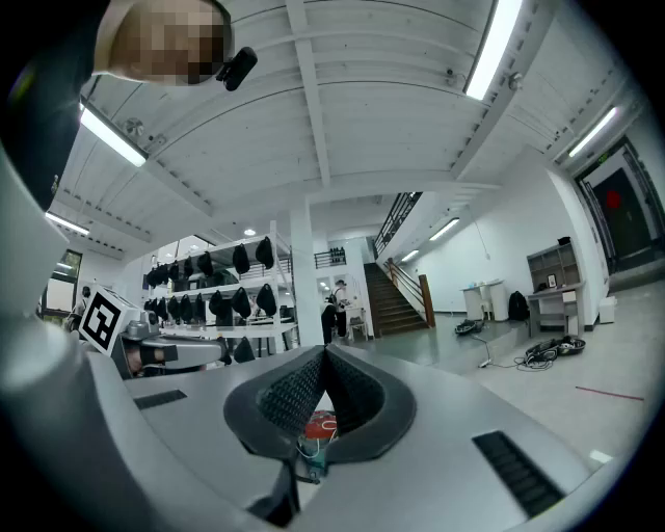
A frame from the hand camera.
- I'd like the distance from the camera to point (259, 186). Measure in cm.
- 198.8 cm
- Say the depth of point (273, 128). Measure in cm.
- 123.5 cm
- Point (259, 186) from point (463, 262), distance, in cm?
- 487.1 cm
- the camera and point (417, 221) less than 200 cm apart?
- no
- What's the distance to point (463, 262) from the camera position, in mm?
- 3404 mm
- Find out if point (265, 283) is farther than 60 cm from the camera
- yes
